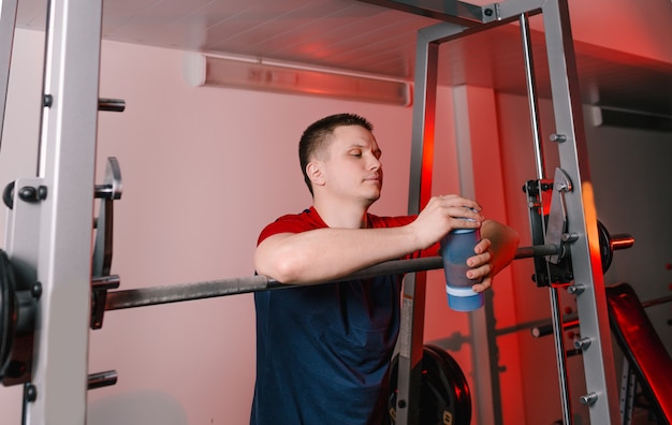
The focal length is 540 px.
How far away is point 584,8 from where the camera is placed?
2.25 m

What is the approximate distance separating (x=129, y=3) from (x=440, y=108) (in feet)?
5.71

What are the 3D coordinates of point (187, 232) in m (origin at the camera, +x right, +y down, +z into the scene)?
(-0.54, 0.07, 1.98)

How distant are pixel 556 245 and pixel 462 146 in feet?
5.06

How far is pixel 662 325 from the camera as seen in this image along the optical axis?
3912 mm

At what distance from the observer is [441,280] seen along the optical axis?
275 cm

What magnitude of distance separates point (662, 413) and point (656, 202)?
2076 millimetres

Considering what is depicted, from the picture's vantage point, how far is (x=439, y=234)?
103 cm

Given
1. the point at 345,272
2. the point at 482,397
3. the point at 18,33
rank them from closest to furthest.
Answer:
the point at 345,272 < the point at 18,33 < the point at 482,397

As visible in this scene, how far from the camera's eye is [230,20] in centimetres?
177

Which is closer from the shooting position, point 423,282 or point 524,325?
point 423,282

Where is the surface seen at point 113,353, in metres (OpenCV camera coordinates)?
(-0.75, 0.47, 1.82)

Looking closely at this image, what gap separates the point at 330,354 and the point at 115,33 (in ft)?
4.16

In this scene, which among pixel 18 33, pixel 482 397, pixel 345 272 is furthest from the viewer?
pixel 482 397

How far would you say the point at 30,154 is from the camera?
1692 mm

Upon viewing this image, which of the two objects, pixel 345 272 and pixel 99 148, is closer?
pixel 345 272

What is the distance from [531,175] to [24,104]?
2.64m

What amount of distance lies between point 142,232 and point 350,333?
2.98 feet

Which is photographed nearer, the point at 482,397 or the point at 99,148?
the point at 99,148

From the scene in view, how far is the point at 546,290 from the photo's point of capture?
3.20 metres

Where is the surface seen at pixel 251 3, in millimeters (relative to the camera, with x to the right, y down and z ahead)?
(-251, -622, 1613)

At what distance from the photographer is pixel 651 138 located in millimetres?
4125

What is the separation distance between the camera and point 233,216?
210 cm
